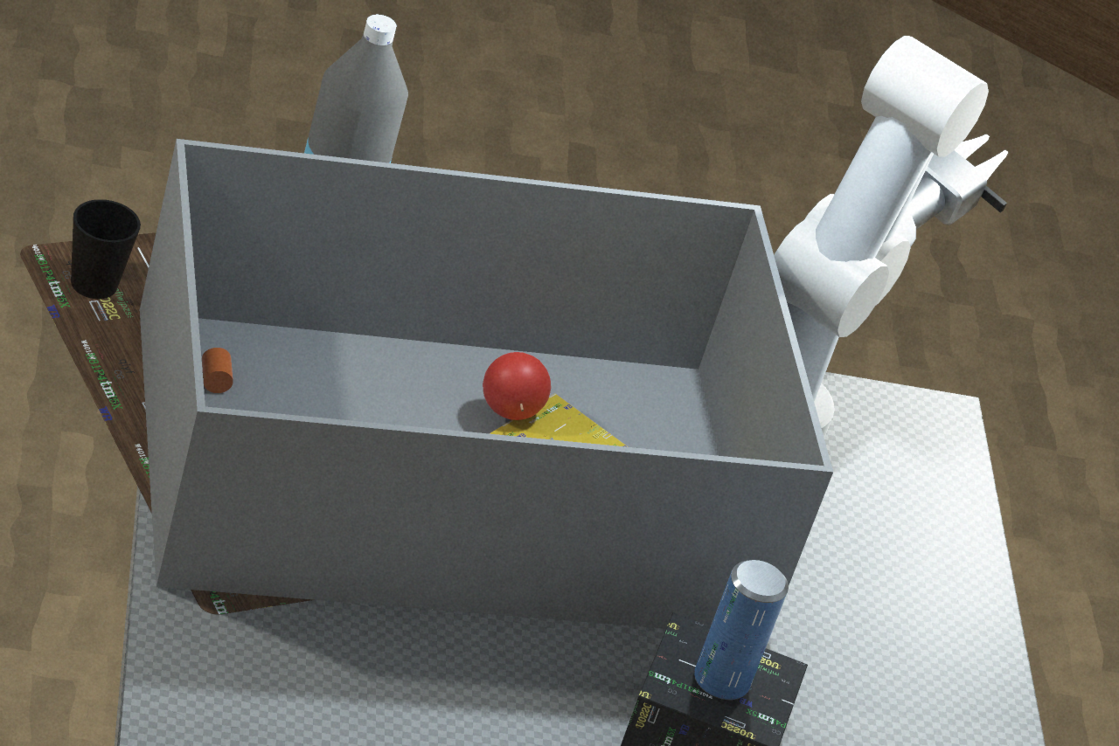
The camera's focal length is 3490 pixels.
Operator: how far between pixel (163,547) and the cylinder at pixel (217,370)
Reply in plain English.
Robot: I'd say 28 cm.
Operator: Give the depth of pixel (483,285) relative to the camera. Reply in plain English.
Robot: I'd say 357 cm.
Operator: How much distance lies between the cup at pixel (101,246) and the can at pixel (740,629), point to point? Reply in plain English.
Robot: Roughly 80 cm in a straight line.
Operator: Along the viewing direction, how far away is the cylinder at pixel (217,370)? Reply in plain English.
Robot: Depth: 345 cm.
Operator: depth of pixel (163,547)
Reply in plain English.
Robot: Roughly 323 cm.
